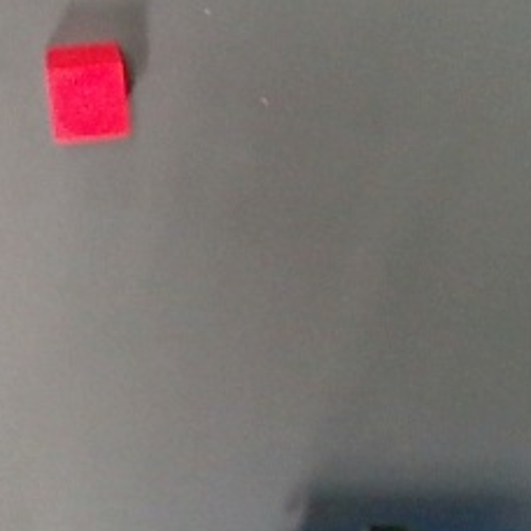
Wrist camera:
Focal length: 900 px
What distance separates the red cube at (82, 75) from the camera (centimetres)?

41.1

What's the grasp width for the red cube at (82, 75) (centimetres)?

3.5

